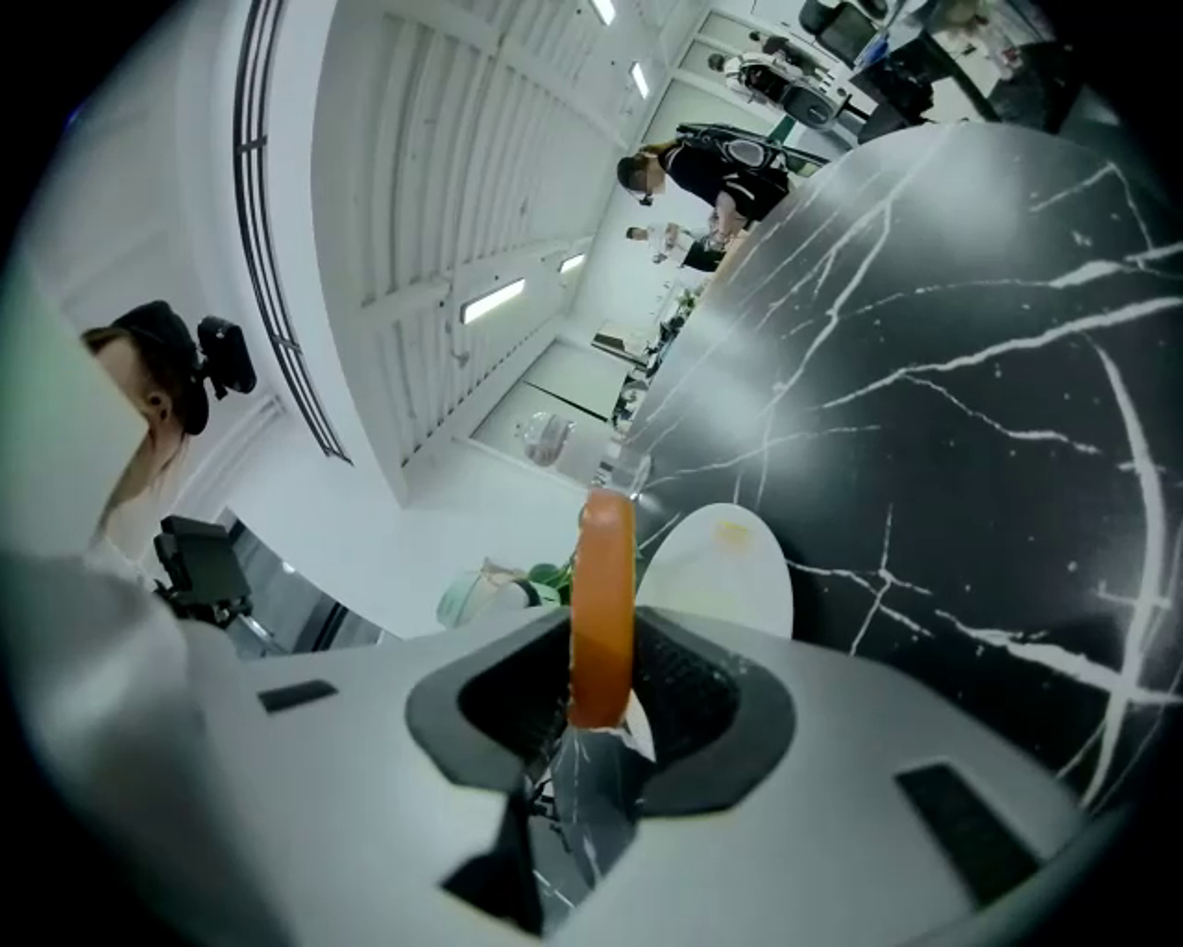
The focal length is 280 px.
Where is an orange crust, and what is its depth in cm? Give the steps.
Location: (605, 602)
Opposite edges: (569, 608), (634, 609)
Span in pixels = sqrt((634 - 569)^2 + (609 - 608)^2) = 65 px
Physical span ≈ 2.3 cm
Depth = focal length * physical span / span in pixels = 280 * 2.3 / 65 = 9.9 cm
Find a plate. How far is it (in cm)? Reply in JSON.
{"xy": [719, 574], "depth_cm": 14.9}
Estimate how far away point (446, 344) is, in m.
2.660
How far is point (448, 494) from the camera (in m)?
2.942
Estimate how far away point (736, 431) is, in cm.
20.2
